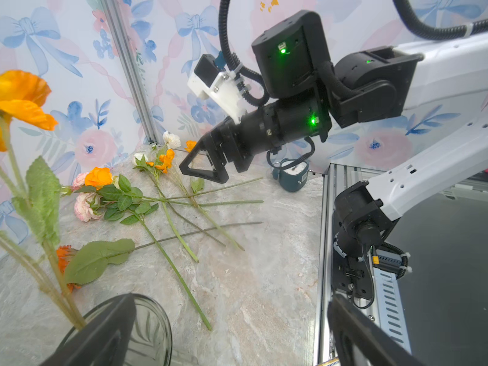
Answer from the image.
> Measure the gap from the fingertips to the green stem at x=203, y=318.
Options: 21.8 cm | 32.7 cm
32.7 cm
